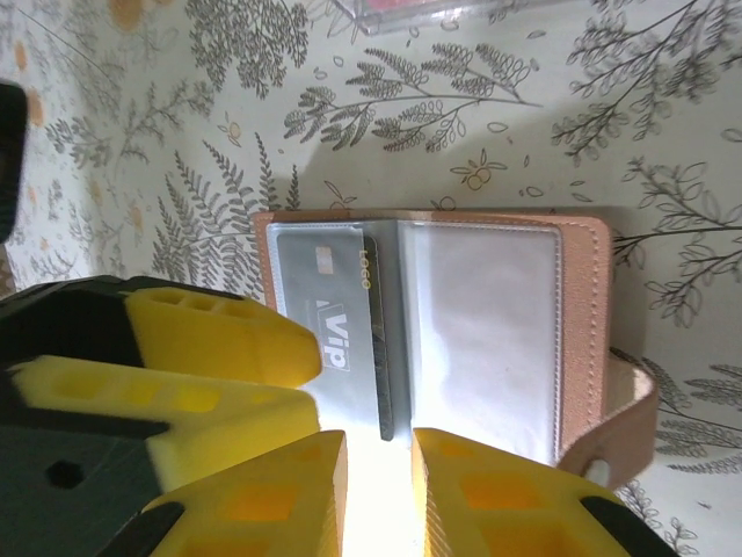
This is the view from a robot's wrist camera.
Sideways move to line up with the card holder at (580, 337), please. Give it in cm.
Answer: Laterally, the card holder at (580, 337) lies away from the gripper tips by 5.8 centimeters to the right.
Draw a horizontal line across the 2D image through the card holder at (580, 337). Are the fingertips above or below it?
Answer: The fingertips appear below the card holder at (580, 337) in the 2D image.
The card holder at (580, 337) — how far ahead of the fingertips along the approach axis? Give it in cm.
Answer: The gripper's remaining advance to be level with the card holder at (580, 337) is 3.9 centimeters.
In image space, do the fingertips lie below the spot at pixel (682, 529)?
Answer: No.
